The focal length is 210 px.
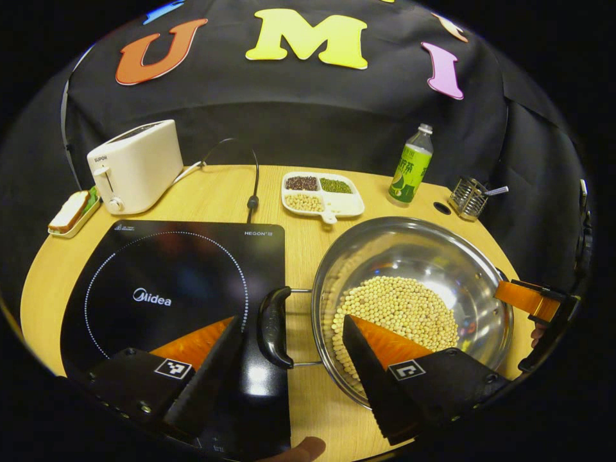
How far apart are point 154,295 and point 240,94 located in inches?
21.85

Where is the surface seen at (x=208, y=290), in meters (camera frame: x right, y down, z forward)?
(-0.096, 0.066, 0.175)

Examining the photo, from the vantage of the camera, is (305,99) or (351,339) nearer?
(351,339)

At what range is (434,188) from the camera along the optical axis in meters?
0.546

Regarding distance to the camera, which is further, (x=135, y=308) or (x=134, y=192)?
(x=134, y=192)

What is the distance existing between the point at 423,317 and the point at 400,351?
14.9 centimetres

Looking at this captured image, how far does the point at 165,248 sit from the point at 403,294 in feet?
0.985

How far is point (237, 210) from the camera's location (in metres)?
0.345

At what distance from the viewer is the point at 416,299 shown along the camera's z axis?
8.69 inches

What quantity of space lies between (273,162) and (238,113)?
7.77 inches

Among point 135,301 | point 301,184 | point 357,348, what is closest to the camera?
point 357,348

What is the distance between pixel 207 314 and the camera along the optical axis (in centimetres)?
15.6

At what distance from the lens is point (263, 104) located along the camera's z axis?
1.445ft

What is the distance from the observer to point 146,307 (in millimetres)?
142

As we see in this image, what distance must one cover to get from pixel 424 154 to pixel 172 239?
44.8 cm

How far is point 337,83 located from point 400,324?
590mm

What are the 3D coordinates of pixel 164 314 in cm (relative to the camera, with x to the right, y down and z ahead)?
(-13.4, 8.9, 14.3)

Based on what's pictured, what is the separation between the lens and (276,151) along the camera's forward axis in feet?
1.770

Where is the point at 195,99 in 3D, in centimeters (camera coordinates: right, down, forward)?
(-31.0, -42.5, 39.8)

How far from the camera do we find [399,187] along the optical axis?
15.55 inches

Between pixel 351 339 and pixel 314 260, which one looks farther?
pixel 314 260

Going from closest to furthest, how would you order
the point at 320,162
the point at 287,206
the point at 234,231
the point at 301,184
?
the point at 234,231, the point at 287,206, the point at 301,184, the point at 320,162

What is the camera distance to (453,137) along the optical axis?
1.722 ft
